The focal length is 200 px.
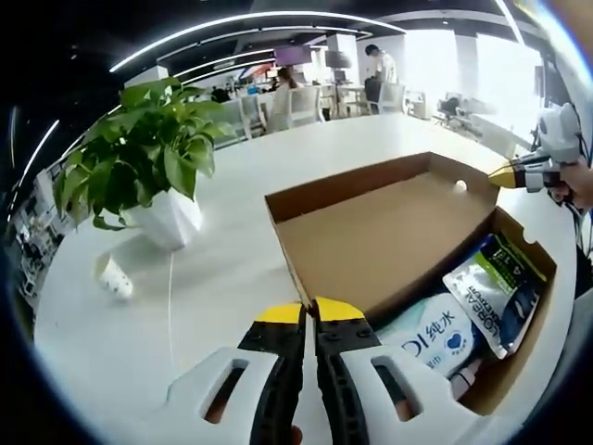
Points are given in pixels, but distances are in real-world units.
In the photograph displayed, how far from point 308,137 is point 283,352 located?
75.2 cm

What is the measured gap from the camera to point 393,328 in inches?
5.49

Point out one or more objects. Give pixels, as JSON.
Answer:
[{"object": "small white cup", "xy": [113, 276]}, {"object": "potted green plant", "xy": [139, 158]}, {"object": "brown cardboard shoe box", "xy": [525, 346]}]

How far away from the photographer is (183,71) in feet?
11.379

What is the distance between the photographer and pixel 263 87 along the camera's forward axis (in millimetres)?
3775

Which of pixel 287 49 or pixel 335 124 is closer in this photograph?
pixel 335 124

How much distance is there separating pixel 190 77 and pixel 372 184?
6.001m

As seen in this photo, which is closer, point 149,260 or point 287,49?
point 149,260

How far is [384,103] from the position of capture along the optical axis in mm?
2377

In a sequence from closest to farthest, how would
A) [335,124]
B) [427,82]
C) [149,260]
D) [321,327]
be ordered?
[321,327] < [149,260] < [335,124] < [427,82]

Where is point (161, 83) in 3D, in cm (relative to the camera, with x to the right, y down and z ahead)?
(-19.6, -18.0, 16.7)

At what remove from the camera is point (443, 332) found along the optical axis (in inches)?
4.70

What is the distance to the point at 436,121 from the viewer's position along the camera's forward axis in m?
3.317

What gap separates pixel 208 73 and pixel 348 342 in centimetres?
607.9

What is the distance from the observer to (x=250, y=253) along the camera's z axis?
307mm

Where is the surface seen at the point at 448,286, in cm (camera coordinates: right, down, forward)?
(15.0, 7.3, 15.5)

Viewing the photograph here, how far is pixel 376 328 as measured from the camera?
144 millimetres

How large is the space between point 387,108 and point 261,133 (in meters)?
1.904
